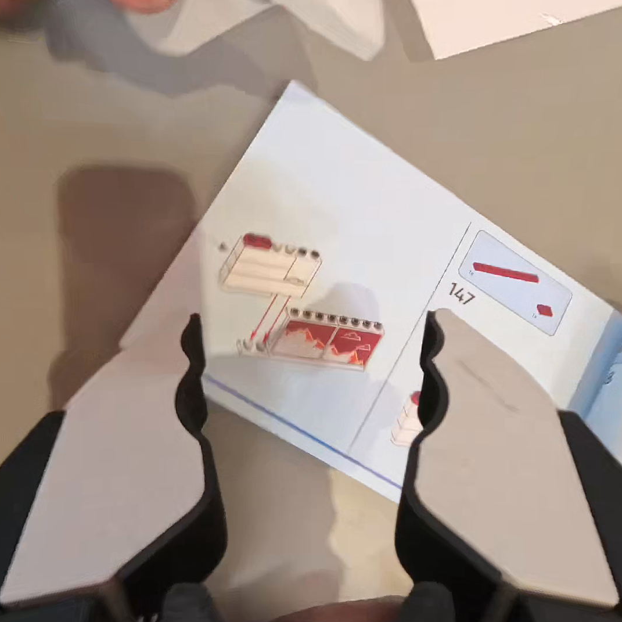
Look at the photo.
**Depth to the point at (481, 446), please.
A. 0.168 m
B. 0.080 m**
B

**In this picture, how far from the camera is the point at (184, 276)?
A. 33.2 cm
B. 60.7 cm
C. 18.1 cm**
C

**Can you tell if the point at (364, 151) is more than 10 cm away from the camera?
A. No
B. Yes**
B

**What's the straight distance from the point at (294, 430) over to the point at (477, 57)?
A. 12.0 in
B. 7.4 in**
B

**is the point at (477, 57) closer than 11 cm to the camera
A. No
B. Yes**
A

